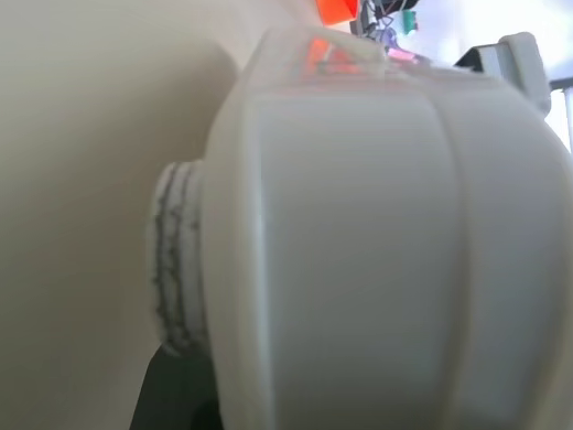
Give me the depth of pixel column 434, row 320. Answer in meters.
0.052 meters
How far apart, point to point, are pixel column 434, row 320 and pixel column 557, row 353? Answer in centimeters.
1.3 centimeters
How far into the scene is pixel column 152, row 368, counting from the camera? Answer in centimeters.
7.6 centimeters
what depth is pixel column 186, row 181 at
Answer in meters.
0.062 meters
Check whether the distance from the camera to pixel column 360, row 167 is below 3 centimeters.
no
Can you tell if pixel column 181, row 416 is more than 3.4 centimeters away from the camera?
yes
